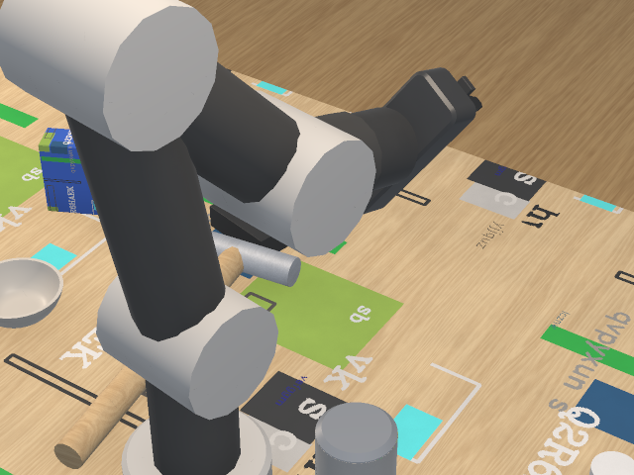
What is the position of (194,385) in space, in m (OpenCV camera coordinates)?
(-0.078, 0.094, 0.867)

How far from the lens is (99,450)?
103.6 centimetres

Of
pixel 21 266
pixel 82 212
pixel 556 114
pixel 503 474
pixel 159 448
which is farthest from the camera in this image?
pixel 556 114

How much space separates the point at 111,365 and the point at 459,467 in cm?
29.5

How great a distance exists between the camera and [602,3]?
3.05 meters

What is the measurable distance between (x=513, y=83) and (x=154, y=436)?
6.406ft

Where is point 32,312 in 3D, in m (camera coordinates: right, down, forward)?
(-0.233, 0.061, 1.119)

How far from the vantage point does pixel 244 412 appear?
3.505 feet

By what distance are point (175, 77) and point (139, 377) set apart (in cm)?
39.5

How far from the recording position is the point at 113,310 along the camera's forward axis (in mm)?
899

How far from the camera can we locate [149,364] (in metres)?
0.89

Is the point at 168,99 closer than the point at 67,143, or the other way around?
the point at 168,99

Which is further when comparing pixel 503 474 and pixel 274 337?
pixel 503 474

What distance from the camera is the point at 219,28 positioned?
9.715 feet

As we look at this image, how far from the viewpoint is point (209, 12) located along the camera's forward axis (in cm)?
301.7

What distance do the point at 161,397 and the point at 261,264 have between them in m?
0.28

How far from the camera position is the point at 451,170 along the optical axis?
132.7 cm
